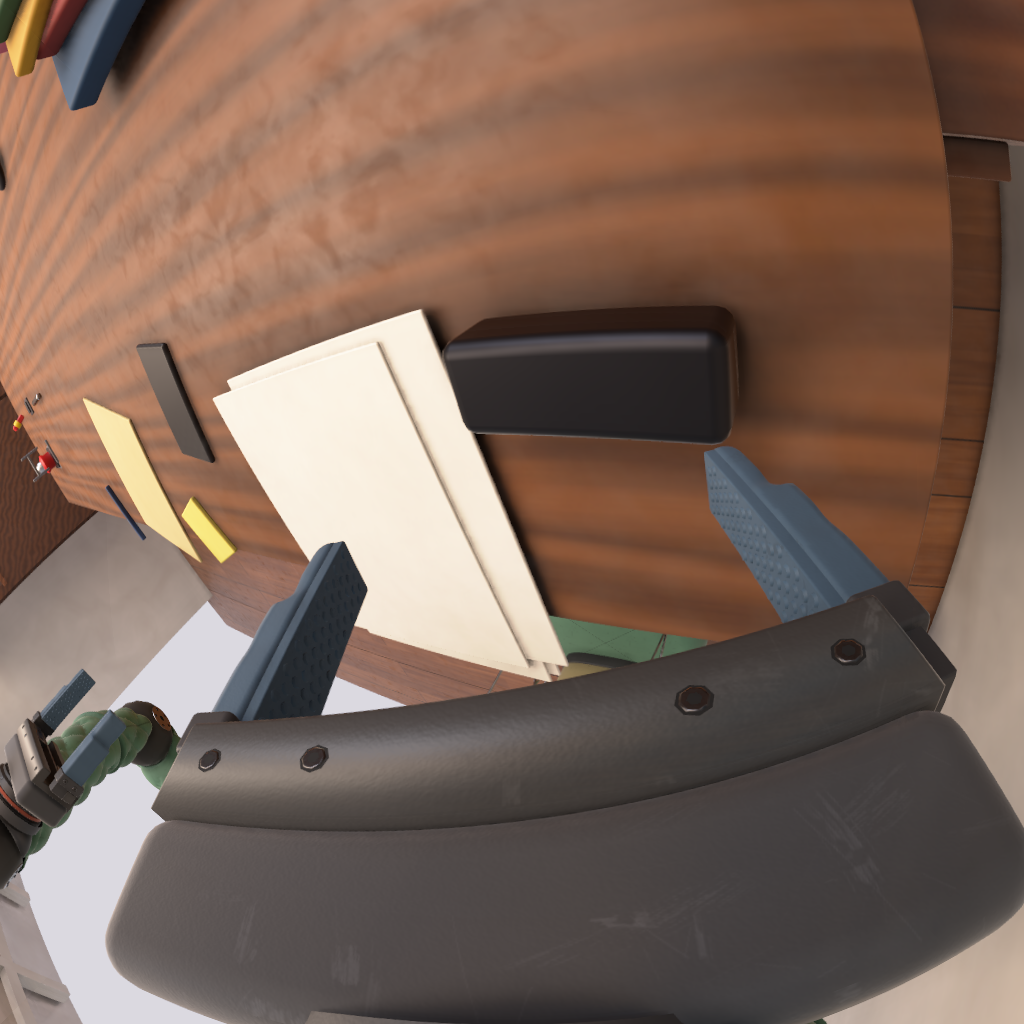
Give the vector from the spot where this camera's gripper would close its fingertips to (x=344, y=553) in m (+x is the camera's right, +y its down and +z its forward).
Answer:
(-0.055, 0.009, -0.001)

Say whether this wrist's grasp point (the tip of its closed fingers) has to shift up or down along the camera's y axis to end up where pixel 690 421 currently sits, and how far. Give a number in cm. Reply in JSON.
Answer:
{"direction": "up", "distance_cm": 3.9}

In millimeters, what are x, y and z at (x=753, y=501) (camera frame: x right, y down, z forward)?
(56, -2, 111)

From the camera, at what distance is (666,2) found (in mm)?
121

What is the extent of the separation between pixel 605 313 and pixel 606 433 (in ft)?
0.17

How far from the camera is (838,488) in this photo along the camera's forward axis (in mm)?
220

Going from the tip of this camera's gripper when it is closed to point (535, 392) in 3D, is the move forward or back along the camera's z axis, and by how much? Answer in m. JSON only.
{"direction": "forward", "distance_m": 0.066}

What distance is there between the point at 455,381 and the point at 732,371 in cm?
12.3

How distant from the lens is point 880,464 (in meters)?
0.20

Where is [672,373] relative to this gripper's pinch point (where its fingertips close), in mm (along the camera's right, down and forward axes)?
(56, -56, 31)

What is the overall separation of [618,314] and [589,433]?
2.10 inches

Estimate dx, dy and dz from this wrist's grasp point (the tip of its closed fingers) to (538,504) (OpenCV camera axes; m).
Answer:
(0.013, -0.009, 0.173)

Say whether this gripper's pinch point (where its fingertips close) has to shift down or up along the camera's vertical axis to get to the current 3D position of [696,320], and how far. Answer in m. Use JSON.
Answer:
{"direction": "up", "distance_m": 0.078}

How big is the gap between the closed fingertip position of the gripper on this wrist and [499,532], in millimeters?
194

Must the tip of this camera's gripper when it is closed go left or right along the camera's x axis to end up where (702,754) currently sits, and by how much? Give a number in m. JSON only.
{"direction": "right", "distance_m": 0.016}

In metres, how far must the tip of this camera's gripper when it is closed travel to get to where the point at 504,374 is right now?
0.09

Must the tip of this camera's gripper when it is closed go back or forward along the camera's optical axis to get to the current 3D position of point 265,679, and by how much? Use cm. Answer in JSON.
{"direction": "back", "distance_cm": 5.1}

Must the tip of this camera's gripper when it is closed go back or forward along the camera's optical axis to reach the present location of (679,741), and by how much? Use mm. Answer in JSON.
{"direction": "back", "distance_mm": 102}

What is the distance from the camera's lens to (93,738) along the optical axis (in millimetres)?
299

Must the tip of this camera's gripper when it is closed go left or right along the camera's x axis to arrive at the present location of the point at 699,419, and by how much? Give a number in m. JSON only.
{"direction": "right", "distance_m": 0.069}
